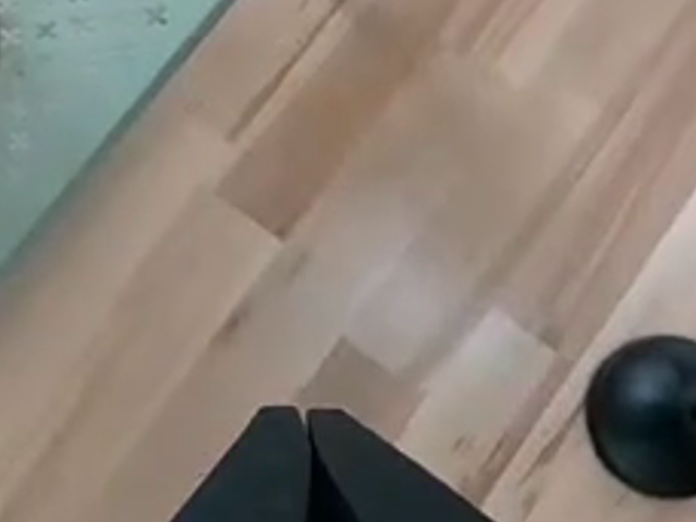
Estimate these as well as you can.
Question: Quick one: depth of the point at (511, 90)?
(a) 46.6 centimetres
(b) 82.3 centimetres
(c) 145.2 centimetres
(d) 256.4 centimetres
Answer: (a) 46.6 centimetres

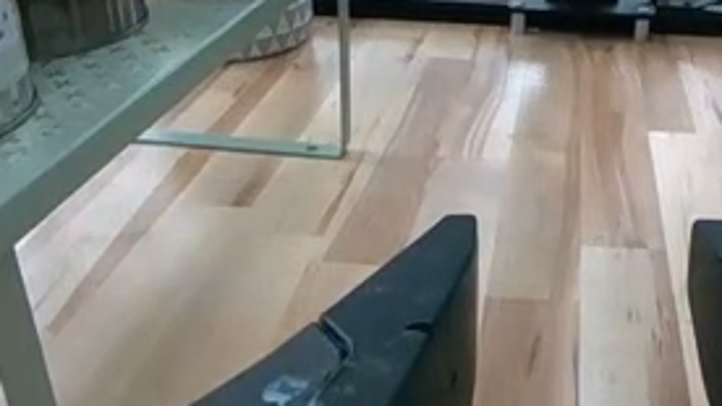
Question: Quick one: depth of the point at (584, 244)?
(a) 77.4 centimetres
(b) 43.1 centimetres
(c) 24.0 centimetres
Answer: (b) 43.1 centimetres

